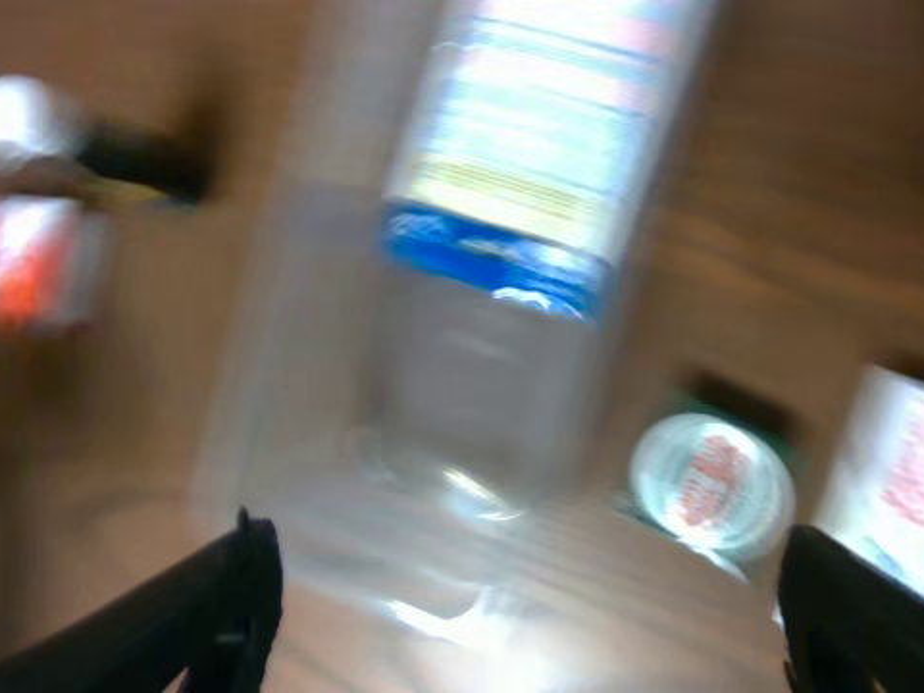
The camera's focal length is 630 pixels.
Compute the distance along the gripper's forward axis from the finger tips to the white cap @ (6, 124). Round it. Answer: ~21 cm
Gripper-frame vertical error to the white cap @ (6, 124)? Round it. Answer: up: 5 cm
